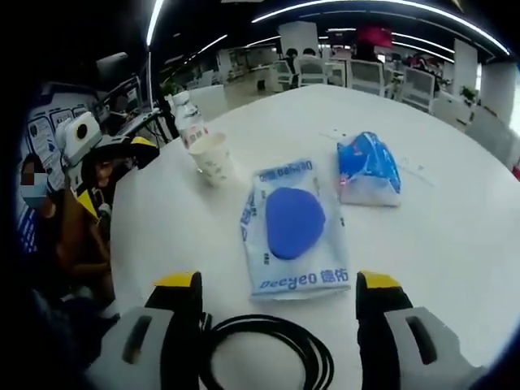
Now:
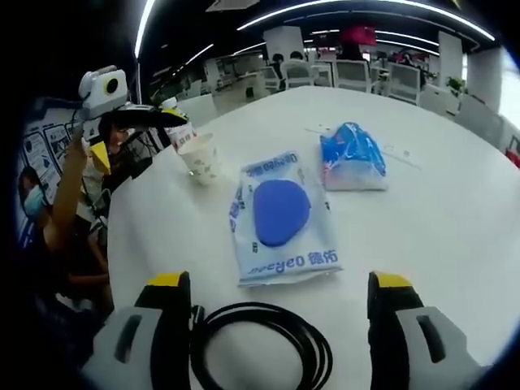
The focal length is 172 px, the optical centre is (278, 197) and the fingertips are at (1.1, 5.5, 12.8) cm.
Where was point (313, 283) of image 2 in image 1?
[323, 301]
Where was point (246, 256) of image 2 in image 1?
[257, 268]
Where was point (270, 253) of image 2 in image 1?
[283, 267]
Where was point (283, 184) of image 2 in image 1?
[297, 193]
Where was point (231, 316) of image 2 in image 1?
[240, 325]
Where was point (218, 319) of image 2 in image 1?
[227, 328]
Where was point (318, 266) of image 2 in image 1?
[329, 285]
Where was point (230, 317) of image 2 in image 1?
[239, 326]
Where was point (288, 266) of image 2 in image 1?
[301, 283]
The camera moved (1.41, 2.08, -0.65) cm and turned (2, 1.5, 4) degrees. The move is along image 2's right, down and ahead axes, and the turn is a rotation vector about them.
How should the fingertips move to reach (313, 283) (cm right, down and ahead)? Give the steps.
Same point in image 1: (323, 301)
Lens distortion: too large to triangulate
Depth by eye ≈ 16.1 cm
Right of the camera ≈ 3.6 cm
Down from the camera ≈ 9.0 cm
Offset = (right, down, depth) - fingertips = (3.6, 9.0, 16.1) - (1.1, 5.5, 12.8) = (2.5, 3.5, 3.3) cm
Would the fingertips close on that exact spot? no
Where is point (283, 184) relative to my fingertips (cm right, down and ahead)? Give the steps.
Same point in image 1: (297, 193)
Lens distortion: small
With the camera's turn undone = (297, 193) rotated by (-2, -1.5, -4) degrees = (292, 198)
Parallax in y = 198 - 184 = 14 px
Pixels from centre = 198 - 197 = 1 px
Depth = (focal length · move down - pixels from centre · move ahead) / parallax = (172 · 2.08 - 1 · (-0.65)) / 14 = (357.76 - (-0.65)) / 14 = 358.41 / 14 = 25.6 cm
Right of the camera = (x - centre x) · depth / focal length = (283 - 278) · 25.6 / 172 = 0.7 cm
Down from the camera = (y - centre y) · depth / focal length = (184 - 197) · 25.6 / 172 = -1.9 cm
Offset = (right, down, depth) - fingertips = (0.7, -1.9, 25.6) - (1.1, 5.5, 12.8) = (-0.4, -7.4, 12.8) cm
Would the fingertips close on that exact spot? no
